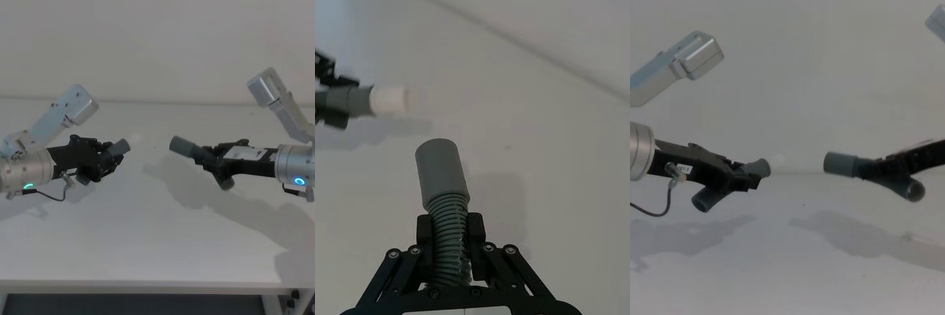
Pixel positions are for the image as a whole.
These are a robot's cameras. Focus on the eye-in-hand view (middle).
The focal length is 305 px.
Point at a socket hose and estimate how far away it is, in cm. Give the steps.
Position in the image: (440, 165)
Opposite edges: (428, 214), (467, 210)
Size in pixels = sqrt((467 - 428)^2 + (214 - 210)^2) = 39 px
Physical size: about 2.1 cm
Depth = focal length * physical size / size in pixels = 305 * 2.1 / 39 = 16.4 cm
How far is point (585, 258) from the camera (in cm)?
27.2
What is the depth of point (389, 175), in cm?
33.7
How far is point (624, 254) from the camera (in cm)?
27.1
